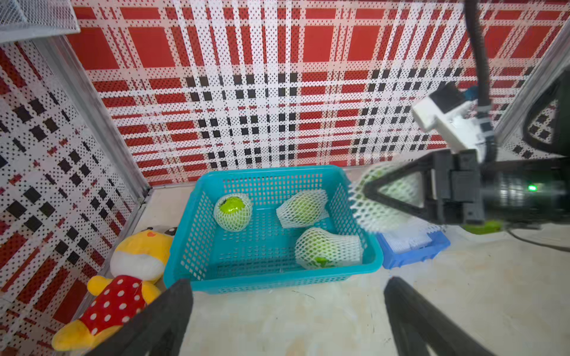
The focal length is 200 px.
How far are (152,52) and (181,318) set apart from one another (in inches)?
20.22

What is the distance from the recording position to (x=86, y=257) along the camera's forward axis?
0.433 m

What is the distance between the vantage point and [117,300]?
12.44 inches

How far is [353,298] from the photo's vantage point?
0.377m

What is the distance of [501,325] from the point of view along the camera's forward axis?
1.136ft

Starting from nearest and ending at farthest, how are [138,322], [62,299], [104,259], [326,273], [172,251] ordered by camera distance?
[138,322] < [326,273] < [172,251] < [62,299] < [104,259]

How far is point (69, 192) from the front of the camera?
0.405m

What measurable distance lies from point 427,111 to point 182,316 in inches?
10.90

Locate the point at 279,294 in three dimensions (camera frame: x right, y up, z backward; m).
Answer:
(-0.017, -0.211, -0.381)

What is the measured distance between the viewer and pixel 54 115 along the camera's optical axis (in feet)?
1.268

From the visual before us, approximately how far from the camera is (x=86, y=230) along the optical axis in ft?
1.428

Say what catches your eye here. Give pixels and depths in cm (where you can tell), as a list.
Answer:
- white foam net (380, 216)
- yellow plush toy (123, 277): 33.9 cm

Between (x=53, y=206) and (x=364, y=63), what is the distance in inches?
28.55

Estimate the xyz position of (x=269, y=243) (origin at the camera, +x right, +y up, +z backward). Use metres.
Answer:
(-0.043, -0.144, -0.457)

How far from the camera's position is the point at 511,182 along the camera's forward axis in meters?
0.174

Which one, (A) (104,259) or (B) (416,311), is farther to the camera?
(A) (104,259)

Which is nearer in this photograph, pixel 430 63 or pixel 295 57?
pixel 295 57

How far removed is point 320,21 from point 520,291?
65.4cm
